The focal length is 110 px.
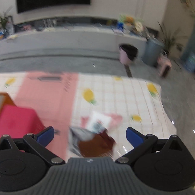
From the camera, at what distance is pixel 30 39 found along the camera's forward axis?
1345 mm

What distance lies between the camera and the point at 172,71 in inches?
59.98

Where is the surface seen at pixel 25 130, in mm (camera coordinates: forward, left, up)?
(228, 178, -82)

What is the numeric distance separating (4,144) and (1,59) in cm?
213.9

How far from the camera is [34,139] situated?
0.076 metres

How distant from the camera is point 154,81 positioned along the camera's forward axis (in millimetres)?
1252

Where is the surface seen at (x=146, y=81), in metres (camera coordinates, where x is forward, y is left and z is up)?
(0.586, -0.278, 0.090)

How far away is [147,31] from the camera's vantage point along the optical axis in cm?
144.9

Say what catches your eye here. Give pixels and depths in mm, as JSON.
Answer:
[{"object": "pineapple-print table cover", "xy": [122, 95], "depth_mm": 491}]

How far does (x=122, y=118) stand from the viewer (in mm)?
419

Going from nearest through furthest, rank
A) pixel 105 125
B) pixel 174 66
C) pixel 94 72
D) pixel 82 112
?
1. pixel 105 125
2. pixel 82 112
3. pixel 94 72
4. pixel 174 66

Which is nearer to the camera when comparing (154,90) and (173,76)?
(154,90)

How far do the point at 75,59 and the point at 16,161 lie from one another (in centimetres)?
143.2

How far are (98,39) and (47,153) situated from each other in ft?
5.309

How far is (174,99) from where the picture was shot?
1095mm

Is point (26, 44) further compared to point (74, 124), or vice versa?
point (26, 44)

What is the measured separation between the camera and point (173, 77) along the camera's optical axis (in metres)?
1.410

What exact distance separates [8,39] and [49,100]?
1.823 m
